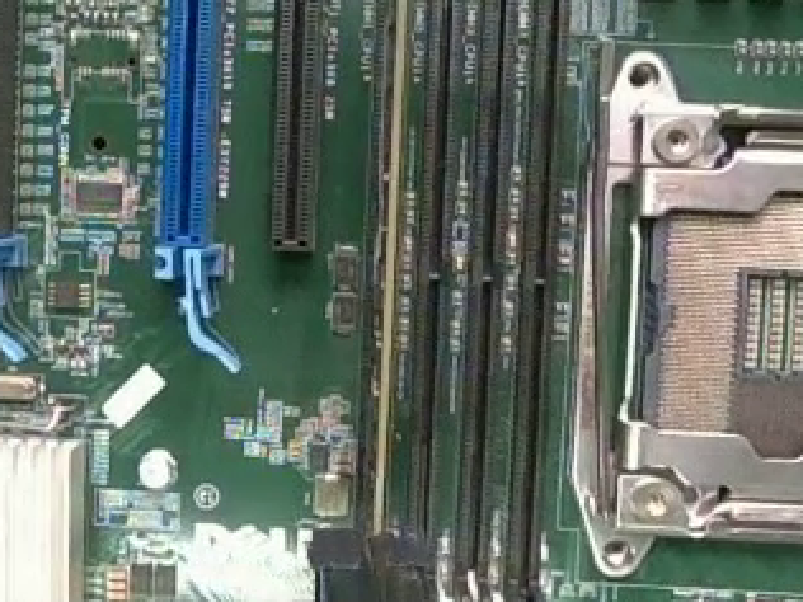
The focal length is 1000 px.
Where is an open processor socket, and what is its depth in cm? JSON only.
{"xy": [781, 301], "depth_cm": 19.2}
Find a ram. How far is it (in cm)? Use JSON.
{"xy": [395, 209], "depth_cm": 19.2}
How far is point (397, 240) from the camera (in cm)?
19.5
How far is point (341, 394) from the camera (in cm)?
19.8
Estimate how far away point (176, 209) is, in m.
0.19
